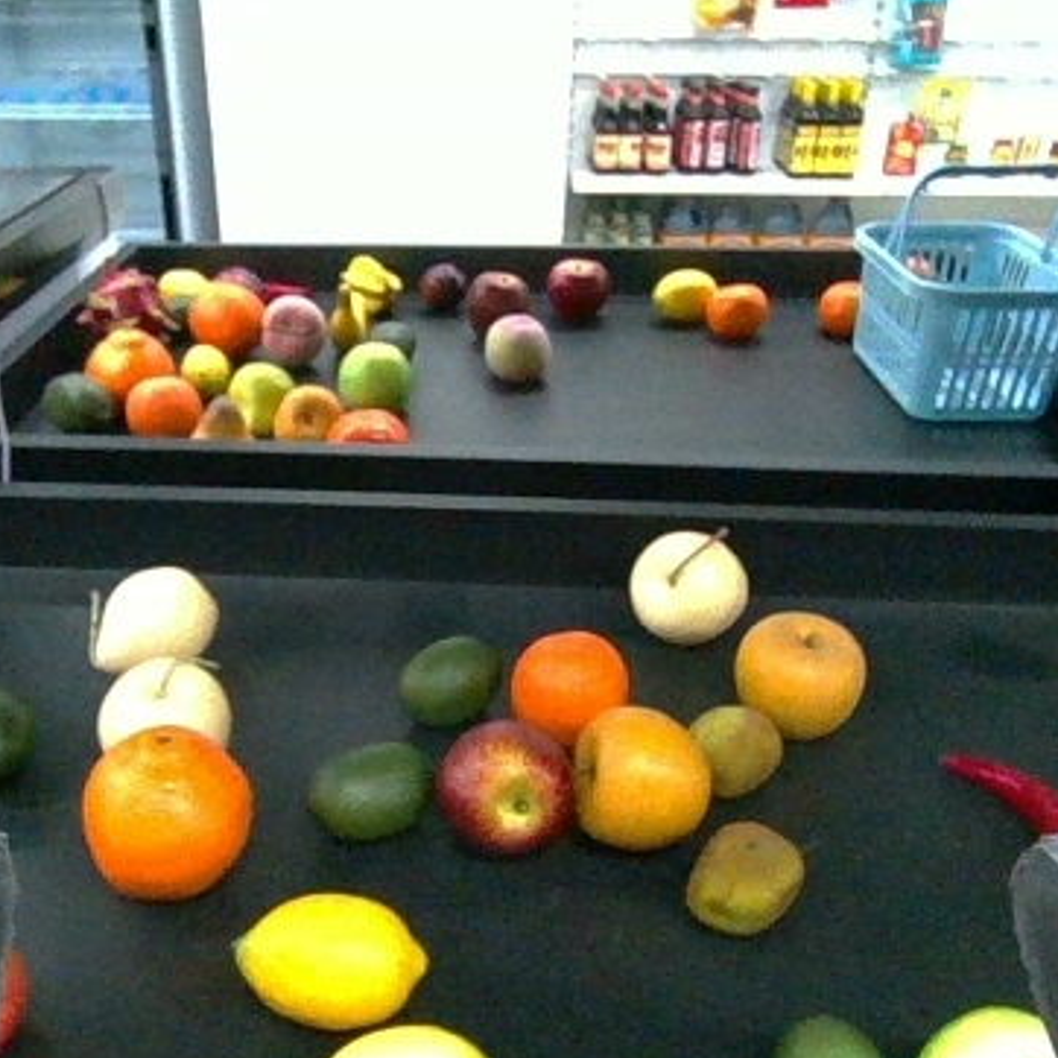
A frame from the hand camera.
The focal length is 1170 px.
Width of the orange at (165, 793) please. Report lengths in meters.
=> 0.094 m
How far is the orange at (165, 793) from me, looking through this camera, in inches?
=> 25.5 in
